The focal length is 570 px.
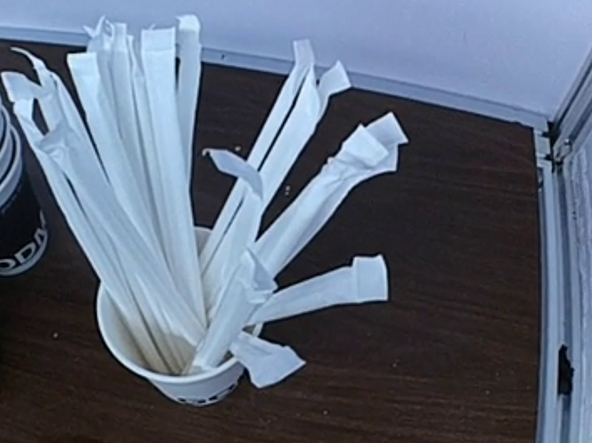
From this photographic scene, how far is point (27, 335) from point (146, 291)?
0.568 feet

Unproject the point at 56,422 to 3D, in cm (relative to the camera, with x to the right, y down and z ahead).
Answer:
(-16.1, 13.9, 34.7)

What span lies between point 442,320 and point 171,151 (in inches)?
9.96

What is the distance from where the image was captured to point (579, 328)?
1.428ft

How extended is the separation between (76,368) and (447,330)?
0.879 ft

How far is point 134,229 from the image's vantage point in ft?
0.80

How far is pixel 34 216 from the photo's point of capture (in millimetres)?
379

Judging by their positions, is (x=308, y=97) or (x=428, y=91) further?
(x=428, y=91)

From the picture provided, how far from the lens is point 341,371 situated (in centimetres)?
38.2

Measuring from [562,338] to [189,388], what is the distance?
310mm

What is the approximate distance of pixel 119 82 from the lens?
0.22 metres

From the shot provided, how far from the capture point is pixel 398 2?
47.3cm

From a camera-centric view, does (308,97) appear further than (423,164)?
No

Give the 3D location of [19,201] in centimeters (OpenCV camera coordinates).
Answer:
(-18.4, -1.3, 34.7)

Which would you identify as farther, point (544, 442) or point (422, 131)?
point (422, 131)

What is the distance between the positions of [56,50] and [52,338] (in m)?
0.32

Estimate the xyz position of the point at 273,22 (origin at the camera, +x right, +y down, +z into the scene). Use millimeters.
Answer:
(-19, -190, 520)

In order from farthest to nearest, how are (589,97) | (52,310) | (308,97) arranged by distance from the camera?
1. (589,97)
2. (52,310)
3. (308,97)

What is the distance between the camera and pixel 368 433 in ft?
1.18

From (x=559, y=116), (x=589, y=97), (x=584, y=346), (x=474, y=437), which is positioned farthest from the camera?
(x=559, y=116)

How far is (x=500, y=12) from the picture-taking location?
0.46 m

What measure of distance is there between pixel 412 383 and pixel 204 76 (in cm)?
33.2

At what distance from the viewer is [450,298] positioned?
417 millimetres
